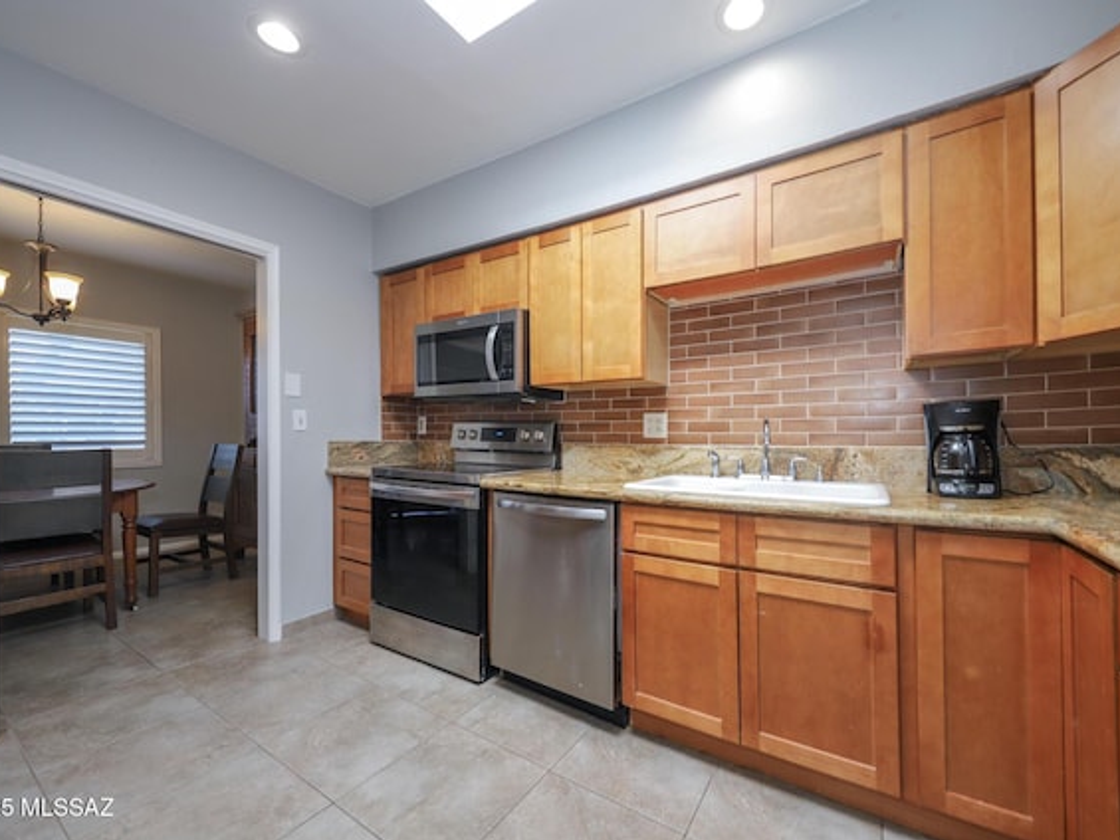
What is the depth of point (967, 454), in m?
1.396
